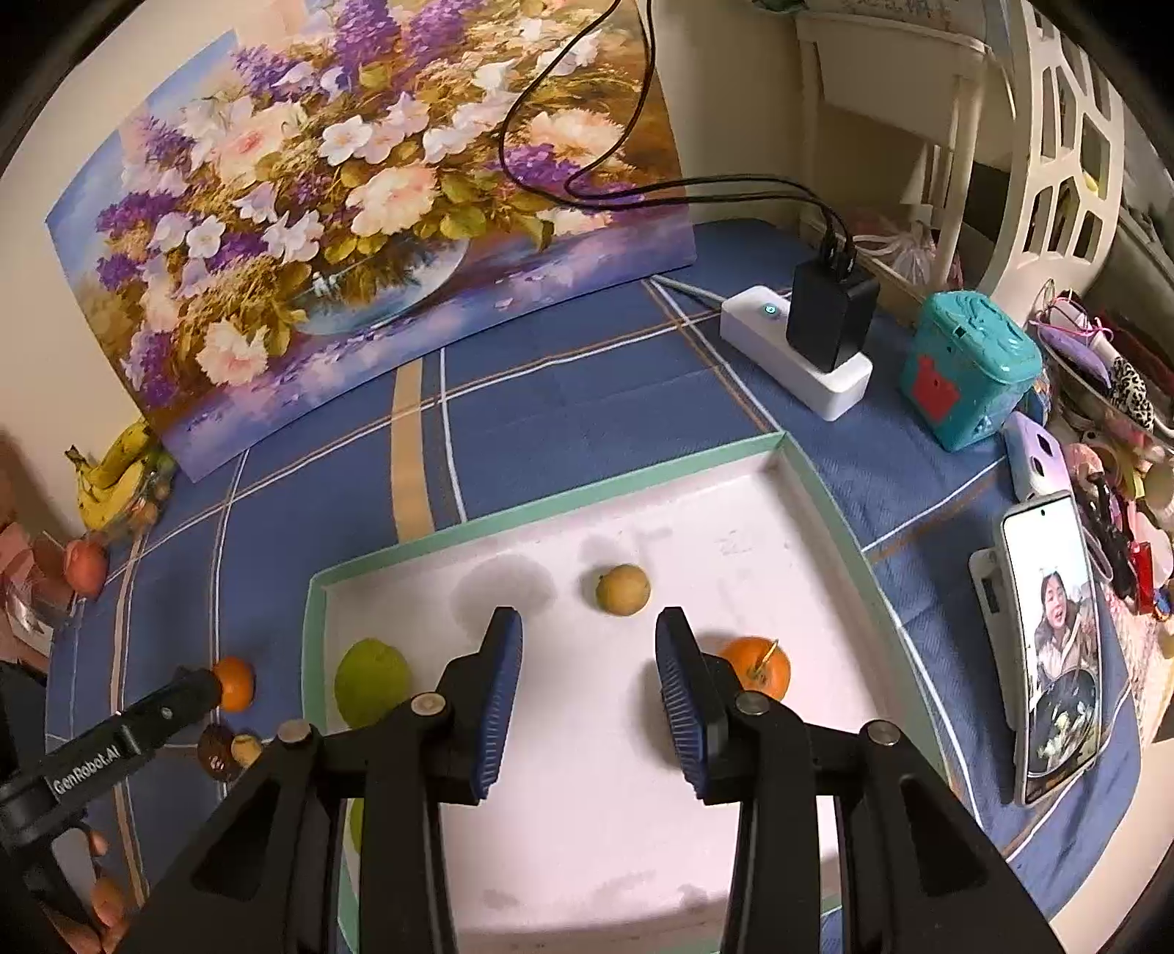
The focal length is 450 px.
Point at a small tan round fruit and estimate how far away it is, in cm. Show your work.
Position in the image: (621, 591)
Edges: (596, 590), (650, 590)
Apparent size = 650 - 596 = 54 px
Real size: about 2.6 cm
Distance from the camera = focal length * real size / apparent size = 450 * 2.6 / 54 = 21.7 cm
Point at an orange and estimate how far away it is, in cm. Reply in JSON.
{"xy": [760, 667], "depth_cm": 16.6}
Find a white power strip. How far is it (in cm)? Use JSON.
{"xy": [756, 316], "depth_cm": 28.5}
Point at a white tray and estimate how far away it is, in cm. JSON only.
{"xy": [593, 846], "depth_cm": 16.3}
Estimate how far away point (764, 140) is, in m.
0.346
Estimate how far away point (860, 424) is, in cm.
25.7
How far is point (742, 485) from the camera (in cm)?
24.8
